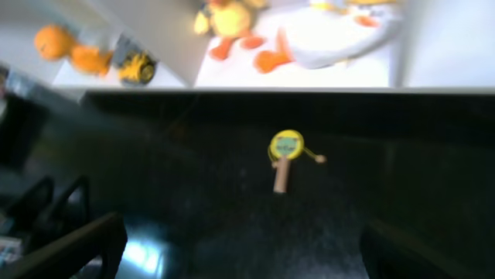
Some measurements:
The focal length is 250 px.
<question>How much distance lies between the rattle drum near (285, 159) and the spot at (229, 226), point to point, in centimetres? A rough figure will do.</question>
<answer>About 14cm, straight-line.</answer>
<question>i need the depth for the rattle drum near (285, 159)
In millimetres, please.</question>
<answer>The rattle drum near (285, 159) sits about 397mm away.</answer>
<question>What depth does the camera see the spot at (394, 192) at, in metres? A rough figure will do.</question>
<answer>0.33m.</answer>
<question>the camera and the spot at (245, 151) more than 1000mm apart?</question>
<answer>nope</answer>
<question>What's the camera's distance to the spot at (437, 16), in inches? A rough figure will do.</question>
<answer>It's roughly 12in from the lens.</answer>
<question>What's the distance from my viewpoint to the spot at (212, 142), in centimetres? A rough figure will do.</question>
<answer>About 49cm from the camera.</answer>
